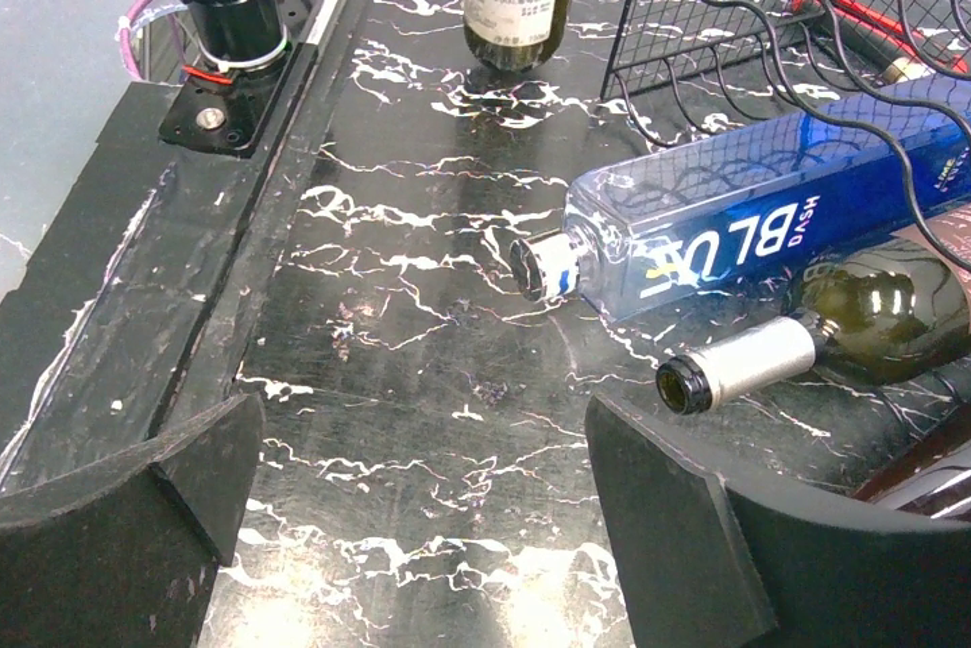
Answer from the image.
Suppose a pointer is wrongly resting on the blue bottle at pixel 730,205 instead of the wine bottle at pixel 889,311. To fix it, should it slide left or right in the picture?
right
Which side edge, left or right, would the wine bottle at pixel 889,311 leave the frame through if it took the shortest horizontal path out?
right
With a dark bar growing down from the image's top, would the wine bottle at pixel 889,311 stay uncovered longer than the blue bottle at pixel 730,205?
yes
